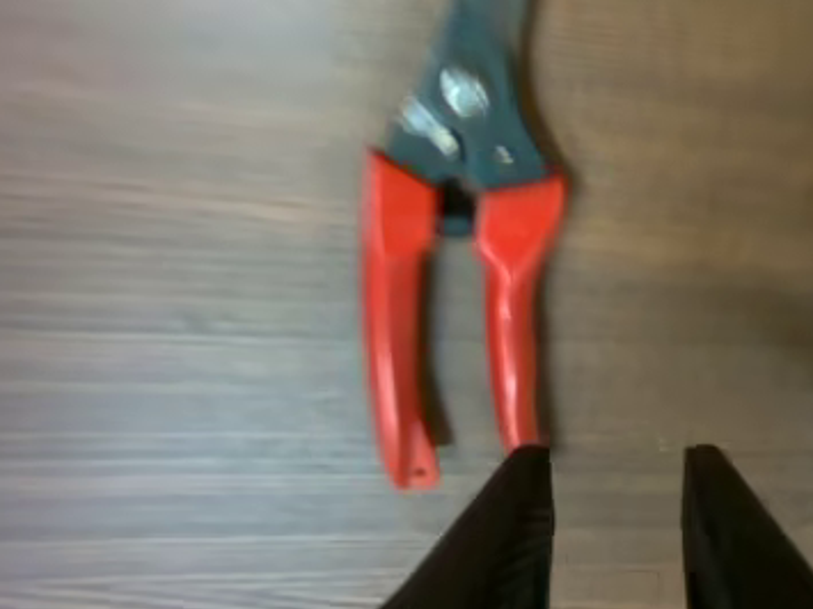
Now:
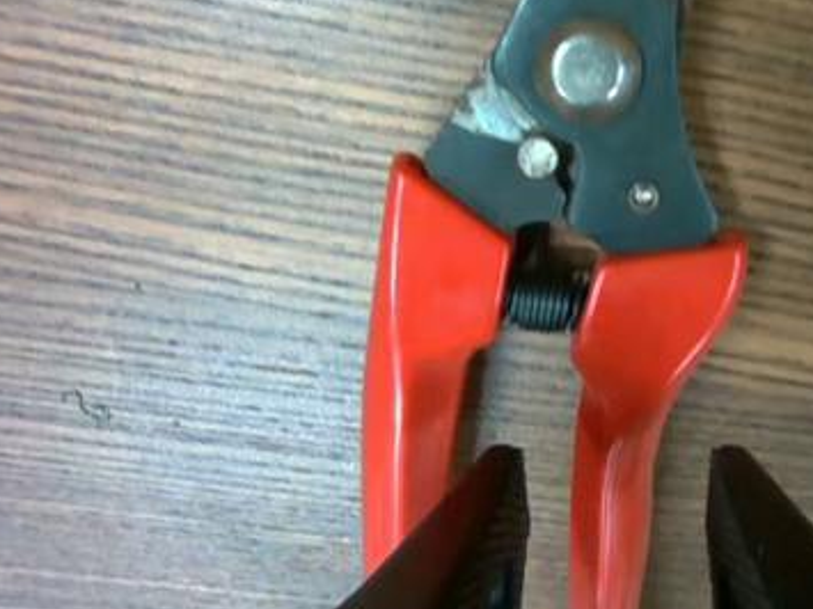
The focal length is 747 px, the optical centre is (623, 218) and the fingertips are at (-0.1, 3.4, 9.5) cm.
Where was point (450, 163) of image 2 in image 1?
[396, 148]
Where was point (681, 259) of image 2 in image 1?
[528, 186]
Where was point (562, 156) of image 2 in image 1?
[458, 141]
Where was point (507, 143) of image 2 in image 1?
[426, 135]
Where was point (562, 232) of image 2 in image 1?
[463, 181]
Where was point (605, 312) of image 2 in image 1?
[491, 219]
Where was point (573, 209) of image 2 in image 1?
[467, 167]
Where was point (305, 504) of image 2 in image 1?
[327, 372]
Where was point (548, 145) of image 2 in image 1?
[450, 135]
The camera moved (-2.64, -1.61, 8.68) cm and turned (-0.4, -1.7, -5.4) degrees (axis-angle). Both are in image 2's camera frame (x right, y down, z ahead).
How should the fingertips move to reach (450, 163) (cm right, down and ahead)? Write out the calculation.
Same point in image 1: (396, 148)
Lens distortion: small
With the camera's turn undone = (396, 148) rotated by (0.4, 1.7, 5.4) degrees = (428, 123)
Parallax in y = 123 - 163 = -40 px
Pixels from centre = 123 - 218 = -95 px
Depth = (focal length × move down - pixels from centre × move ahead) / parallax = (747 × (-1.61) - (-95) × 8.68) / (-40) = (-1202.67 - (-824.6)) / (-40) = -378.07 / (-40) = 9.5 cm
Right of the camera = (x - centre x) × depth / focal length = (450 - 623) × 9.5 / 747 = -2.2 cm
Down from the camera = (y - centre y) × depth / focal length = (163 - 218) × 9.5 / 747 = -0.7 cm
From the fingertips = (right, down, depth) - fingertips = (-2.2, -0.7, 9.5) - (-0.1, 3.4, 9.5) = (-2.1, -4.1, 0.0) cm
Would closing now pinch that exact spot? no
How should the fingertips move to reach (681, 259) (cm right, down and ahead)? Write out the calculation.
Same point in image 1: (528, 186)
Lens distortion: small
With the camera's turn undone = (528, 186) rotated by (0.4, 1.7, 5.4) degrees = (554, 173)
Parallax in x = 554 - 681 = -127 px
Pixels from centre = 554 - 623 = -69 px
Depth = (focal length × move right - pixels from centre × move ahead) / parallax = (747 × (-2.64) - (-69) × 8.68) / (-127) = (-1972.08 - (-598.92)) / (-127) = -1373.16 / (-127) = 10.8 cm
Right of the camera = (x - centre x) × depth / focal length = (681 - 623) × 10.8 / 747 = 0.8 cm
Down from the camera = (y - centre y) × depth / focal length = (259 - 218) × 10.8 / 747 = 0.6 cm
From the fingertips = (right, down, depth) - fingertips = (0.8, 0.6, 10.8) - (-0.1, 3.4, 9.5) = (0.9, -2.8, 1.3) cm
Would closing now pinch that exact spot? no
